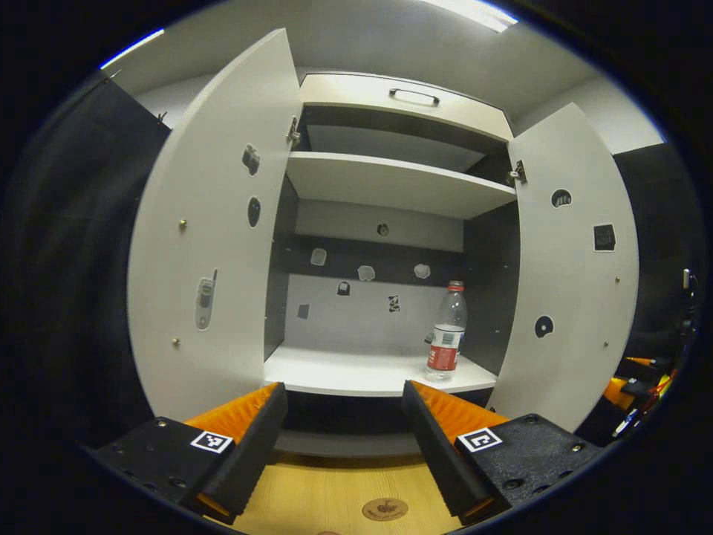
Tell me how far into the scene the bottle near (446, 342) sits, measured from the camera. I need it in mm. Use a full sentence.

In camera coordinates, the bottle near (446, 342) has a depth of 394 millimeters.

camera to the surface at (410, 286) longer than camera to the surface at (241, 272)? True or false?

true

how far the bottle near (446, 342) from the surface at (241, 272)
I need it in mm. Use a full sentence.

The 3D distance between the bottle near (446, 342) and the surface at (241, 272) comes to 363 millimeters.

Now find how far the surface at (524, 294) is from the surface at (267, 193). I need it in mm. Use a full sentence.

The Euclidean distance from the surface at (267, 193) to the surface at (524, 294) measures 485 millimeters.

